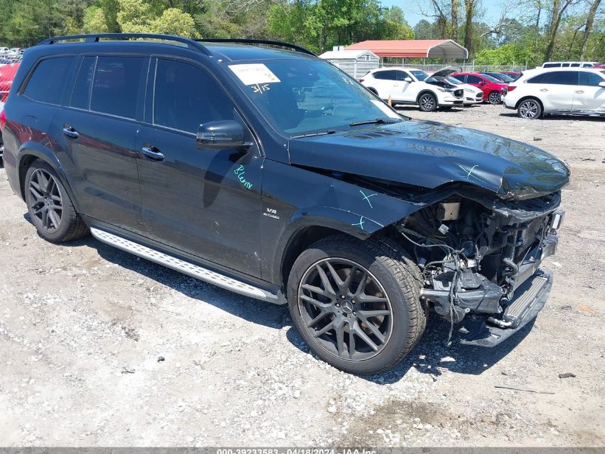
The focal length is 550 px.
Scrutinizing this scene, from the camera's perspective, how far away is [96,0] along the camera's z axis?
79836mm

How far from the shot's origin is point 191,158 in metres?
3.93

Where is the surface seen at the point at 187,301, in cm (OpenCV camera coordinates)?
(-95, 62, 457)

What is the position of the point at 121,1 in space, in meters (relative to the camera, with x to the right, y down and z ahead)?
(-18.39, -22.91, 56.12)

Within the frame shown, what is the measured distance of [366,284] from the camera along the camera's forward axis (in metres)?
3.39

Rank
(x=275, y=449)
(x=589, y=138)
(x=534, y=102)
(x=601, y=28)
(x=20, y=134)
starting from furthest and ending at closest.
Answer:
(x=601, y=28), (x=534, y=102), (x=589, y=138), (x=20, y=134), (x=275, y=449)

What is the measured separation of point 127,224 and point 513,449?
3.38m

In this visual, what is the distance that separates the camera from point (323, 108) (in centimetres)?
411

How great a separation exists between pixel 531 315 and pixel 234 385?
6.38ft

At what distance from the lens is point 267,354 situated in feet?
12.5

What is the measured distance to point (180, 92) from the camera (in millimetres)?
4134

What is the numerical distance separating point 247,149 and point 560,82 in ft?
59.4

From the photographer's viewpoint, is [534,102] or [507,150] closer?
[507,150]

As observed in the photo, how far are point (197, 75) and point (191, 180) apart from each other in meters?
0.77

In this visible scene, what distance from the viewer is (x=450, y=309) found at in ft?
10.2

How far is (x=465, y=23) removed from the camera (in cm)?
5503

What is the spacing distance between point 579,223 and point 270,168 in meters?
4.77

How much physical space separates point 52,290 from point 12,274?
63 cm

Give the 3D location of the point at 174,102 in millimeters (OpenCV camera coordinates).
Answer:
(-965, -934, 4165)

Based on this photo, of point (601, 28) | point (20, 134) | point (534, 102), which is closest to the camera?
point (20, 134)

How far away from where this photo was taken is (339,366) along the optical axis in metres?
3.59

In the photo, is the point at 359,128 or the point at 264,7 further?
the point at 264,7
